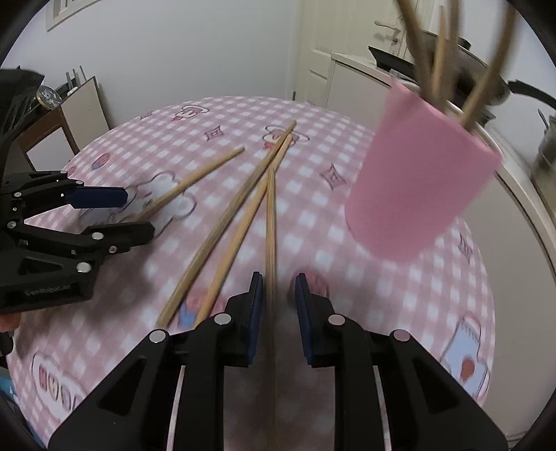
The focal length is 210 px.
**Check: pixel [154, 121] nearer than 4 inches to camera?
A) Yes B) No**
B) No

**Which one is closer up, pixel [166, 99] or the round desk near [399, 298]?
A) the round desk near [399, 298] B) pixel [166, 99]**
A) the round desk near [399, 298]

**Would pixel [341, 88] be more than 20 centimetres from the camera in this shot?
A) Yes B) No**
A) Yes

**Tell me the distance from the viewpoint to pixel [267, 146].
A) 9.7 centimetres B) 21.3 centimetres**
B) 21.3 centimetres

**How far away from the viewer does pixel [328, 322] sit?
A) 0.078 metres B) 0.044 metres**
A) 0.078 metres

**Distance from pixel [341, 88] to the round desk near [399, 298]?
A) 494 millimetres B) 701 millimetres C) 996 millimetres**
A) 494 millimetres

